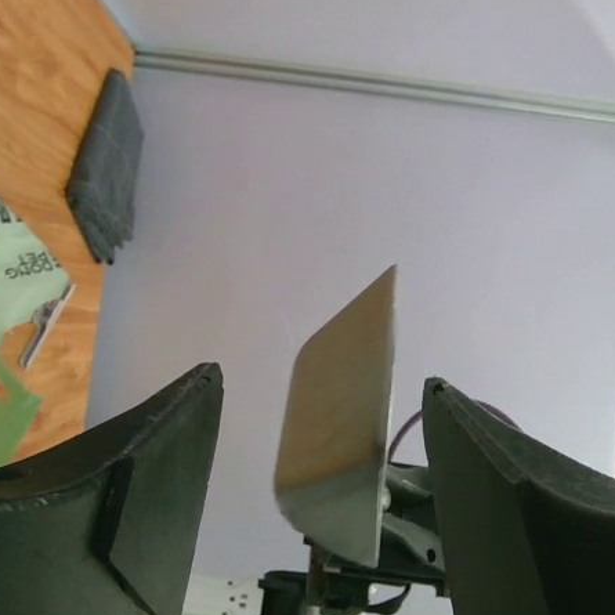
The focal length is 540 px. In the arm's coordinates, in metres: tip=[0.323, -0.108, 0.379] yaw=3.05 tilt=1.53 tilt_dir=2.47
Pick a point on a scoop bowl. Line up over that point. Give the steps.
Scoop bowl: pixel (342, 426)
Where the gripper would land: (319, 373)
Gap right in the picture ≈ -0.014 m, ignoring height (the point only appears right of the landing spot because of the viewpoint)
Gap up in the picture ≈ -0.006 m
Picture right, in the arm's axes = (cos(yaw), sin(yaw)) = (cos(3.05), sin(3.05)) = (-0.996, 0.091)
Picture up, in the arm's axes = (-sin(yaw), cos(yaw)) = (-0.091, -0.996)
Move = gap right · picture right + gap up · picture up = -0.014 · (-0.996, 0.091) + (-0.006) · (-0.091, -0.996) = (0.014, 0.005) m
Target = tip + move = (0.323, -0.108) + (0.014, 0.005) = (0.337, -0.103) m
Distance to move = √(0.014² + 0.005²) = 0.015 m
Lined up before moving (within 0.02 m)? 0.015 < 0.02, so yes
